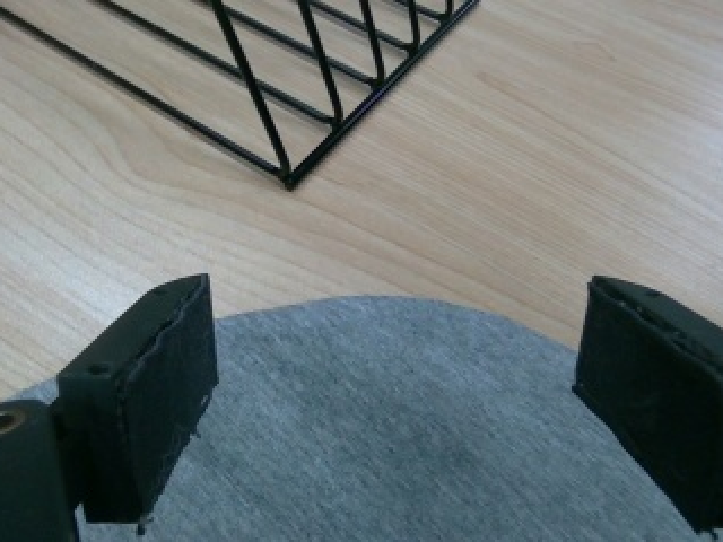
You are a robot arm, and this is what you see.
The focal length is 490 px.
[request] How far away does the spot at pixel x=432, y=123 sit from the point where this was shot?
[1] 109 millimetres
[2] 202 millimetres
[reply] 2
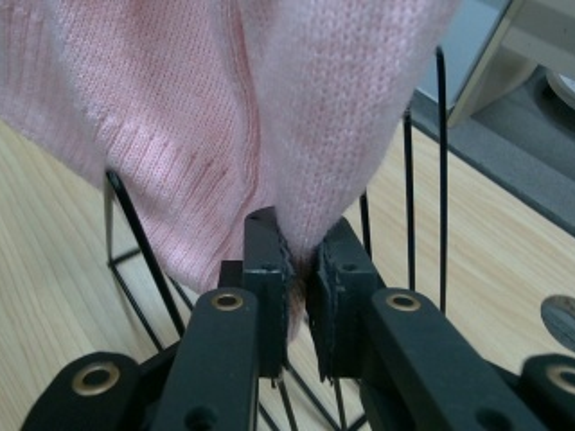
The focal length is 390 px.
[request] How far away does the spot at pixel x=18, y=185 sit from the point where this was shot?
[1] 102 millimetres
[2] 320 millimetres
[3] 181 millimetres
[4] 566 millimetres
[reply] 2
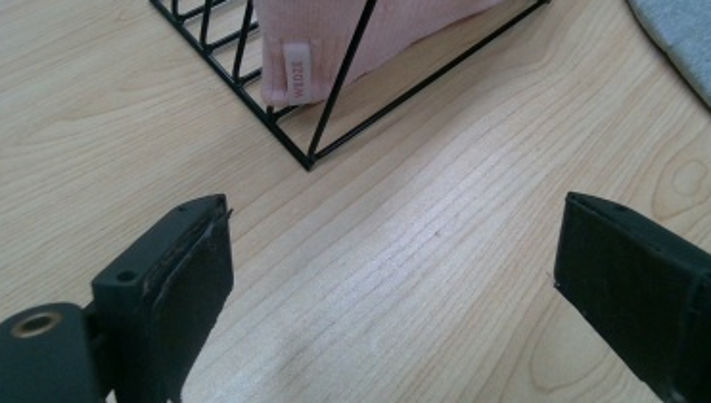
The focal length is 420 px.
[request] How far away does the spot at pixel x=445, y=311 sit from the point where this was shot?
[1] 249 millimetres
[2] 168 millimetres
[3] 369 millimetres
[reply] 2
